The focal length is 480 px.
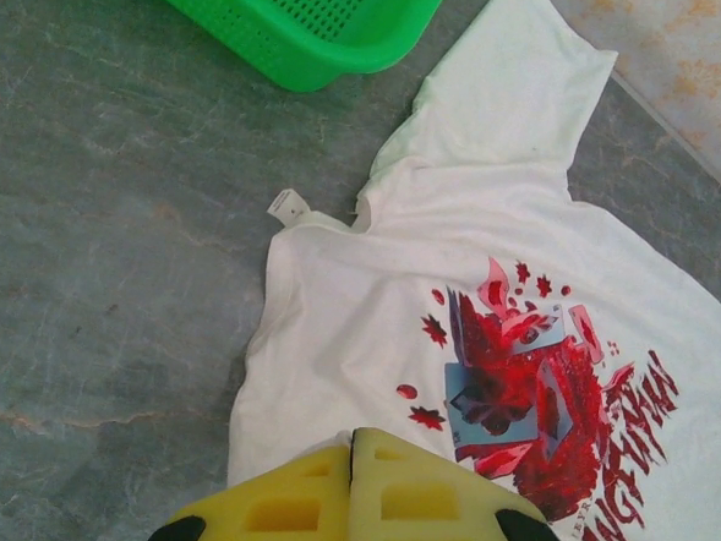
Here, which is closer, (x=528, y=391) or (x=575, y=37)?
(x=528, y=391)

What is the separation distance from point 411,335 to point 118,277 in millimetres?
207

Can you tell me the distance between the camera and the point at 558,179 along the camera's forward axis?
46.7 centimetres

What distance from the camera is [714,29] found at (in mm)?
513

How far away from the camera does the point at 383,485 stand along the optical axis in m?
0.071

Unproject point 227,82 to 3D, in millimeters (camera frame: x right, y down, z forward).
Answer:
(-100, -140, 357)

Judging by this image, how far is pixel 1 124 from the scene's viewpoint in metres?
0.289

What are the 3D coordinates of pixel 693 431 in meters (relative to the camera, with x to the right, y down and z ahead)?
(0.332, 0.161, 0.484)

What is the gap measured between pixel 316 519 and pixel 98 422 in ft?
0.860

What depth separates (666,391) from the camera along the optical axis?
47.9 cm

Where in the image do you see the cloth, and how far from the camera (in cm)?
(364, 327), 35.1 cm

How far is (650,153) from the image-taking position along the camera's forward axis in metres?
0.555

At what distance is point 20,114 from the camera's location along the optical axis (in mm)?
294

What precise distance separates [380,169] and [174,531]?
353 millimetres

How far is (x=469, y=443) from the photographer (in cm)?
36.5

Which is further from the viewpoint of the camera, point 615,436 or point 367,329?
point 615,436

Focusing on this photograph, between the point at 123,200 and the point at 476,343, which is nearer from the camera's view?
the point at 123,200

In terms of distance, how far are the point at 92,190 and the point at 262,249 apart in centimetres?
11.5
